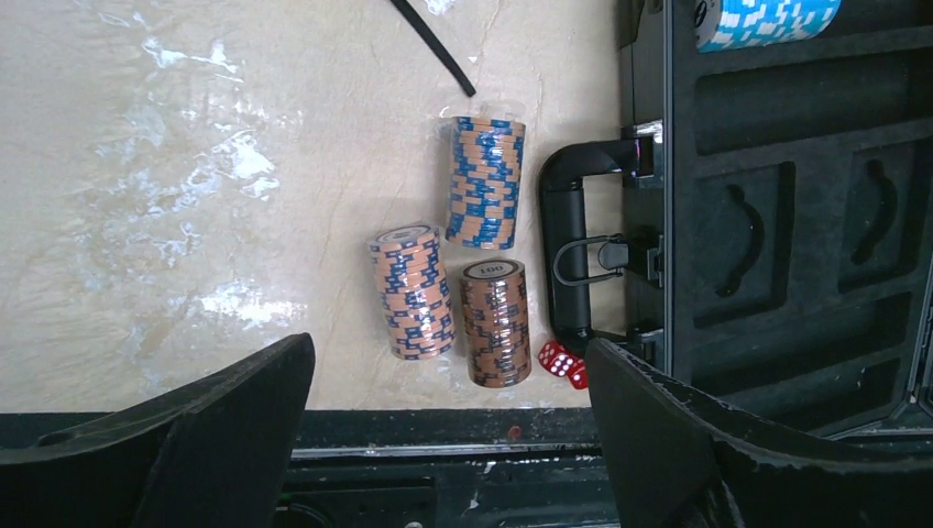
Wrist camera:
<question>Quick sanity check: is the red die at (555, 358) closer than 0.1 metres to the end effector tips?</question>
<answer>Nope.</answer>
